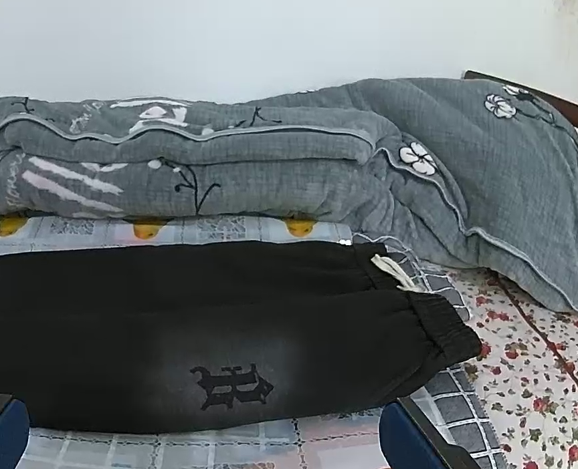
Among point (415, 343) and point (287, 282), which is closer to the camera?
point (415, 343)

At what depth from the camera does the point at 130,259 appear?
1.772ft

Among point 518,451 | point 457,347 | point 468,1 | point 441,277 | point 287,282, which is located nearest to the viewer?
point 518,451

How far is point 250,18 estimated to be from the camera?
0.80m

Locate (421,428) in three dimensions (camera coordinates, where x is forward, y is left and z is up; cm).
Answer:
(9.3, -3.5, -4.7)

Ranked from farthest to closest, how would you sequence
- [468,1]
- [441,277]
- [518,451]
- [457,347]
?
[468,1]
[441,277]
[457,347]
[518,451]

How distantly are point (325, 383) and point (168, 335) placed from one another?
0.16 m

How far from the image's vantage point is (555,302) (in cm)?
52.8

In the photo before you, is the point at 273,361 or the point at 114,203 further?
the point at 114,203

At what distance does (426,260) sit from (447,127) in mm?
238

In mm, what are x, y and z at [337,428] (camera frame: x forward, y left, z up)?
(332, -48, -167)

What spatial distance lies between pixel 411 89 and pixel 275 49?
0.968ft

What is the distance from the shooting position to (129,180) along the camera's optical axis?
588mm

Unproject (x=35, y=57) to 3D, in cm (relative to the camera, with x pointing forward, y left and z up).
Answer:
(74.6, 54.5, 42.7)

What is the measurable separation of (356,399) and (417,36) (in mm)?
845

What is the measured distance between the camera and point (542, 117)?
0.64m

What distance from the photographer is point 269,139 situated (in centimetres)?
60.7

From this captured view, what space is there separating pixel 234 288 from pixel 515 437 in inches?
14.50

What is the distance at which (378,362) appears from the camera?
0.38m

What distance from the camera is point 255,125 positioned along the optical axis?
631 millimetres

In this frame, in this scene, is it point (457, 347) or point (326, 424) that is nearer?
point (326, 424)

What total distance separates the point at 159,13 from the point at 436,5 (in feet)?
2.08

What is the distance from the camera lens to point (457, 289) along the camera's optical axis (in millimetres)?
583
